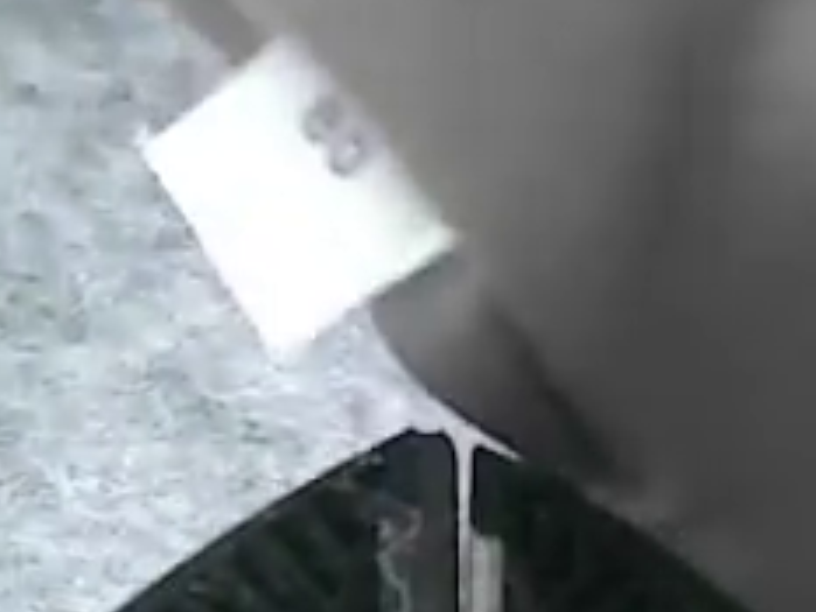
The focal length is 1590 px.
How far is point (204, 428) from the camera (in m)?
0.175
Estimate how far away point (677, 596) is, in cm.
11.2
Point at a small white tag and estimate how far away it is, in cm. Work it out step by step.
Position in the image: (309, 218)
Edges: (215, 95), (367, 301)
Span in the image = √((367 - 215)² + (301 - 95)²) = 256 px
Physical span ≈ 2.4 cm
Distance from the camera = focal length · physical span / span in the image = 1590 · 2.4 / 256 = 14.9 cm
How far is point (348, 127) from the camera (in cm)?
14.1
